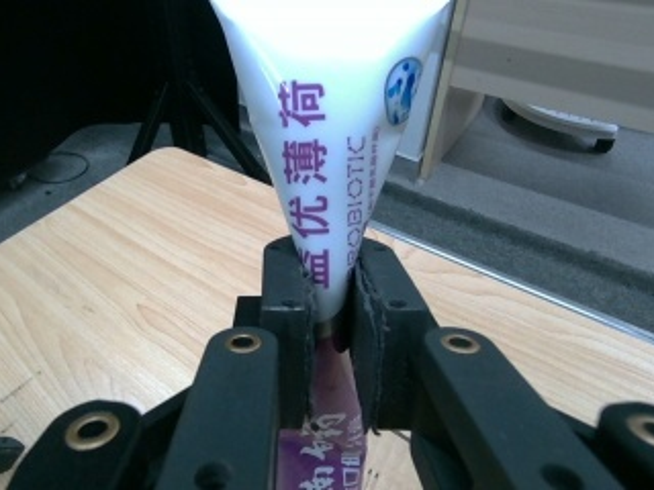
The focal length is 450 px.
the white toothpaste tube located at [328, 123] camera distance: 7.0 cm
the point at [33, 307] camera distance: 33.0 cm
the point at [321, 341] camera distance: 9.4 cm
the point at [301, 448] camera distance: 10.2 cm
